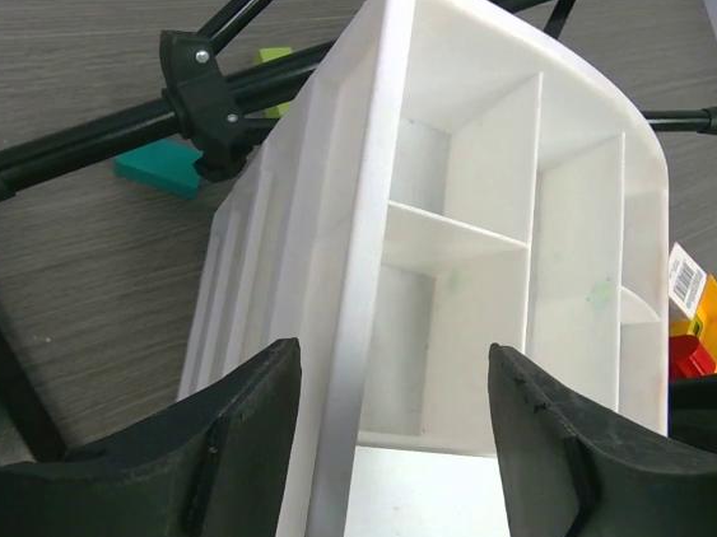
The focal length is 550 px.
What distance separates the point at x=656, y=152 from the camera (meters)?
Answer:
0.216 m.
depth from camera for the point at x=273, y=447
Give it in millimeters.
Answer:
114 mm.
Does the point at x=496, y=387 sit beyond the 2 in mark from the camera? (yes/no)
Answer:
Yes.
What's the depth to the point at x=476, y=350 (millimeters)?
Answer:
188 mm.
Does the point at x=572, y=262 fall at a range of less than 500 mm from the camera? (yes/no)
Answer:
Yes.
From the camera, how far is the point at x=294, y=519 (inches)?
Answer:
4.8 in.
